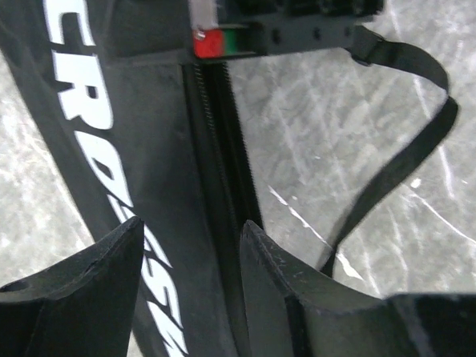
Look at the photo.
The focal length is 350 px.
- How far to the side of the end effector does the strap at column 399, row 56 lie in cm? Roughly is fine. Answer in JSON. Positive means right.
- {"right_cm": 15}
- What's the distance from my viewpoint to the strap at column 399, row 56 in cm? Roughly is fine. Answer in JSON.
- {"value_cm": 26}
